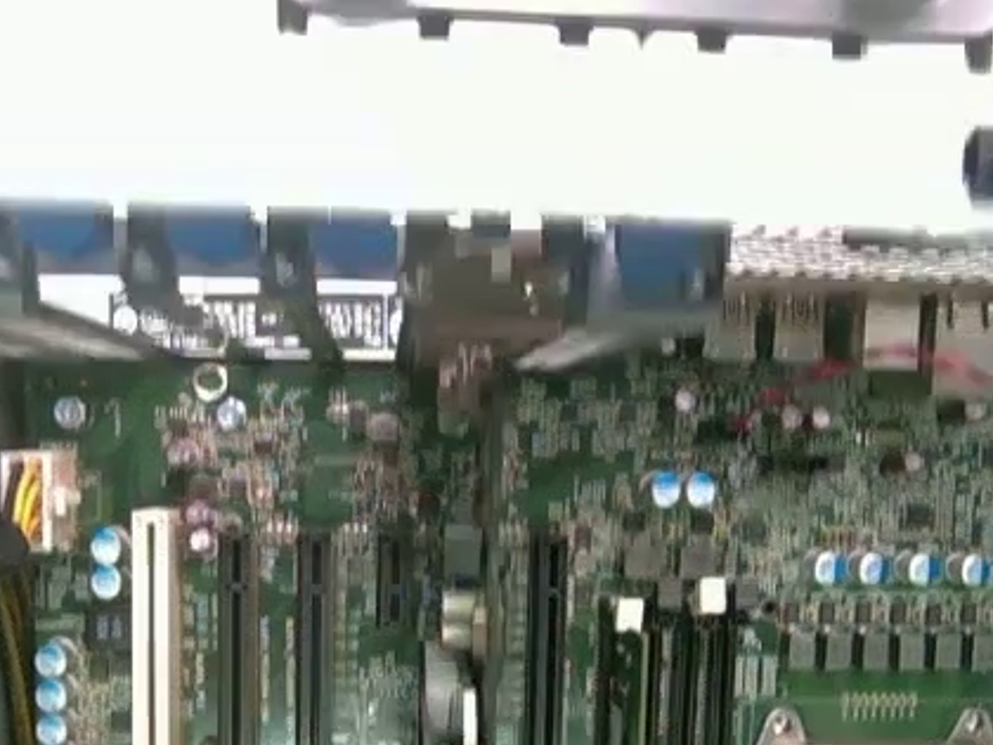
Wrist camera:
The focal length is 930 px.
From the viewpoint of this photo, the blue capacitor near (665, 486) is 244 mm away.
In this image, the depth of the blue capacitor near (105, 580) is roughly 239 mm.
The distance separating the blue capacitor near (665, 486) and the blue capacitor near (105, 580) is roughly 147 mm.
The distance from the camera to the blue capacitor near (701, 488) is 244 mm.
